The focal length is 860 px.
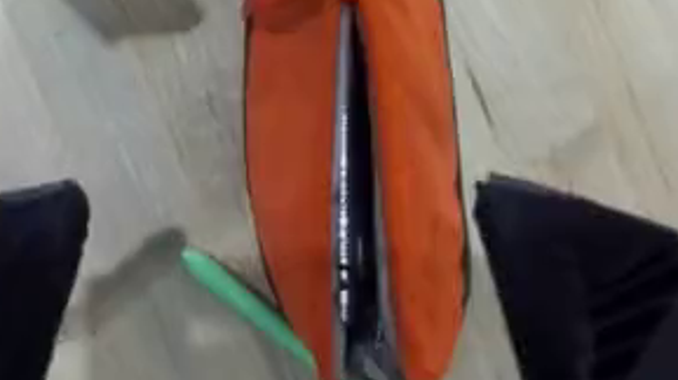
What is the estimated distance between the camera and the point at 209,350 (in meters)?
0.376

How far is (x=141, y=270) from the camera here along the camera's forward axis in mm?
373

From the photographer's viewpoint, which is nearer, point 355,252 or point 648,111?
point 355,252

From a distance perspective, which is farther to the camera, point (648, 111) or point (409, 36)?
point (648, 111)

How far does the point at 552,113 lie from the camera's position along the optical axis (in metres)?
0.398

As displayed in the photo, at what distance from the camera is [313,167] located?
30.3cm

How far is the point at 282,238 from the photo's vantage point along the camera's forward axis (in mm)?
320

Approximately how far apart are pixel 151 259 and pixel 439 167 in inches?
5.38

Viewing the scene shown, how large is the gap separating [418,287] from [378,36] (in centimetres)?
8.9

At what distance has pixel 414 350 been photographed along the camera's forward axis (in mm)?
310

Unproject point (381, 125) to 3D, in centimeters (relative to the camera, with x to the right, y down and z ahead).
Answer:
(1.4, -2.2, 29.0)

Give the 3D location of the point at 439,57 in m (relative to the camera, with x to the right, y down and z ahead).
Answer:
(0.040, -0.053, 0.342)

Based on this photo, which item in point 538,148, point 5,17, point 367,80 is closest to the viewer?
point 367,80

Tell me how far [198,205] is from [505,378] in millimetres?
156

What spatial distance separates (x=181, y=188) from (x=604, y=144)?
19.2cm

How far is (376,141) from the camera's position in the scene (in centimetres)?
28.9

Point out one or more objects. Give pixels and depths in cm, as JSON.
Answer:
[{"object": "bag", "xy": [301, 83], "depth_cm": 30.7}]

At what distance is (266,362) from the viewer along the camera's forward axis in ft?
1.243
